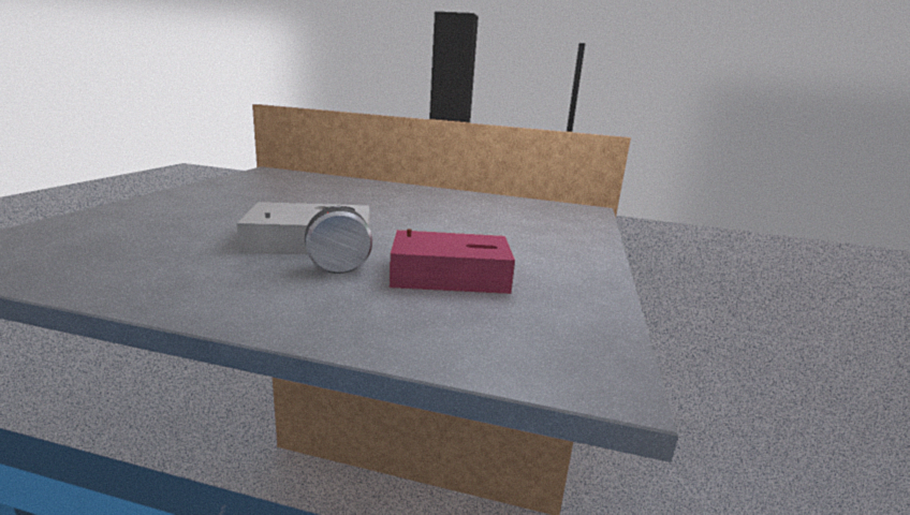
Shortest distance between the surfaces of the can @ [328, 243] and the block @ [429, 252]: 2.8 cm
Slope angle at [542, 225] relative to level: 0 degrees
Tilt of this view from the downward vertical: 70 degrees
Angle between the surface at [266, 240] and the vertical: 0 degrees
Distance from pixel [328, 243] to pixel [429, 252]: 13.1 cm
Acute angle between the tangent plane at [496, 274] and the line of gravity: 0 degrees
